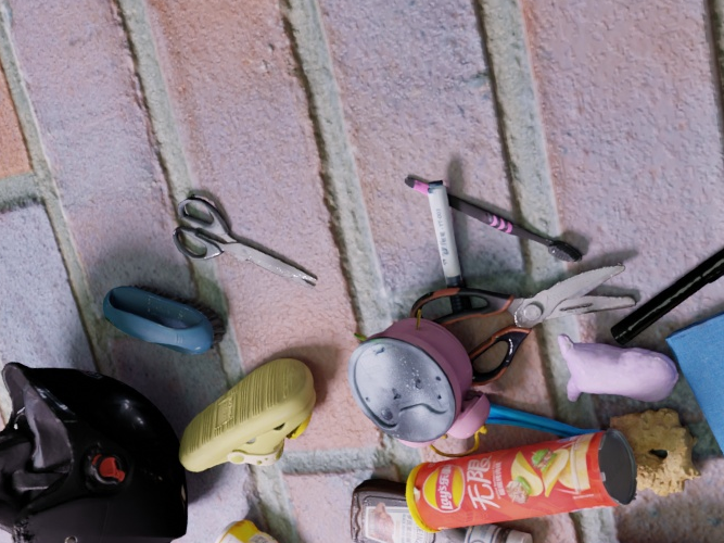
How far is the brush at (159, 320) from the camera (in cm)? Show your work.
Opposite edges: (103, 300), (215, 340)
True span parallel to the image plane ≈ 13.1 cm
Apparent span = √((215 − 103)² + (340 − 300)²) = 119 px
Focal length ≈ 1000 px
Distance from the camera = focal length × true span ÷ apparent span = 1000 × 13.1 ÷ 119 = 110.1 cm
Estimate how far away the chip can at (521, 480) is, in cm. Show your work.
Opposite edges: (407, 505), (635, 462)
True span parallel to the image plane ≈ 21.8 cm
Apparent span = √((635 − 407)² + (505 − 462)²) = 232 px
Distance from the camera = focal length × true span ÷ apparent span = 1000 × 21.8 ÷ 232 = 94.0 cm
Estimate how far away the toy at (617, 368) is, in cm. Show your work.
Opposite edges: (566, 365), (677, 367)
True span parallel to the image plane ≈ 10.1 cm
Apparent span = √((677 − 566)² + (367 − 365)²) = 111 px
Distance from the camera = focal length × true span ÷ apparent span = 1000 × 10.1 ÷ 111 = 91.0 cm
